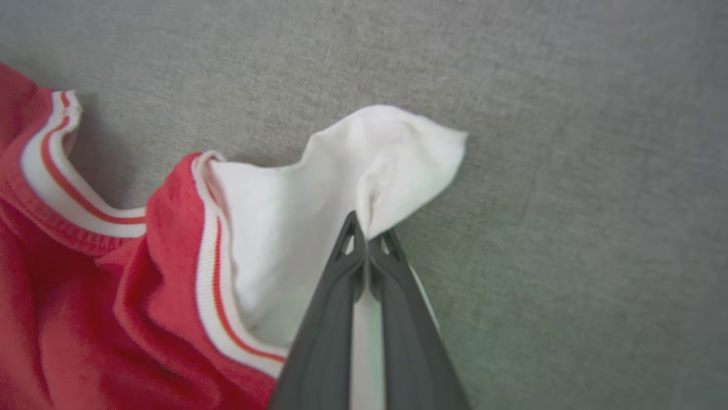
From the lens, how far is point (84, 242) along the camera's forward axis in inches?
4.47

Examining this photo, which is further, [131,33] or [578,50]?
[131,33]

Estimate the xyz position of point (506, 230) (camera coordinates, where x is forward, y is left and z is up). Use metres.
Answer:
(0.103, -0.053, -0.011)

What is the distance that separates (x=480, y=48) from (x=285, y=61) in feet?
0.26

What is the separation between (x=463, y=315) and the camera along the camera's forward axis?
4.15 inches

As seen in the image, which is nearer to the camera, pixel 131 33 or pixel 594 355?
pixel 594 355

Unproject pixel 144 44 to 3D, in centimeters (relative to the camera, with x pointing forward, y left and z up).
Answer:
(13.2, 10.8, 7.8)

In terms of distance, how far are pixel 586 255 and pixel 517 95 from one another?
64mm

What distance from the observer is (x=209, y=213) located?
89mm

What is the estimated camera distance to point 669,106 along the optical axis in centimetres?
9.5

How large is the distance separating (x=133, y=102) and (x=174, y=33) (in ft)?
0.13

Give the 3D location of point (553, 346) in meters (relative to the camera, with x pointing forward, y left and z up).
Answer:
(0.100, -0.071, -0.054)

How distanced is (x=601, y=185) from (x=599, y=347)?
5.9cm

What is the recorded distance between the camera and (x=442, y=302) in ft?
0.35

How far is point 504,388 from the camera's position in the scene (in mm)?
103

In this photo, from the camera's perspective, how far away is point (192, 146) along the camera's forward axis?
124 millimetres

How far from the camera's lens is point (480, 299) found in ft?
0.34

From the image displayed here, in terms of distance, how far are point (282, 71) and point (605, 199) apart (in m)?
0.14

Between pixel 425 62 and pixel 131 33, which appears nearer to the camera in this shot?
pixel 425 62

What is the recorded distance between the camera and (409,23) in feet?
0.36
